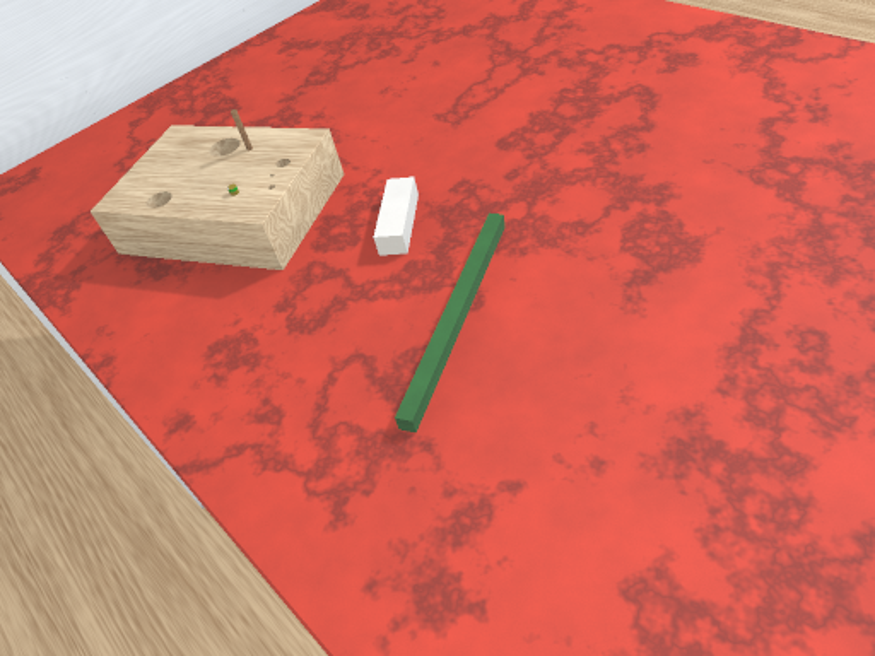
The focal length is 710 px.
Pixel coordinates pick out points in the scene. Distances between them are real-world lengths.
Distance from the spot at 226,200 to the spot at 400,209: 6.0 inches
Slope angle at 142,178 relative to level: 0 degrees
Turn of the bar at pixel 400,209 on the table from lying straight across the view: 84 degrees
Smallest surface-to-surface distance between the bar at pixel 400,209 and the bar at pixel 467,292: 2.4 inches
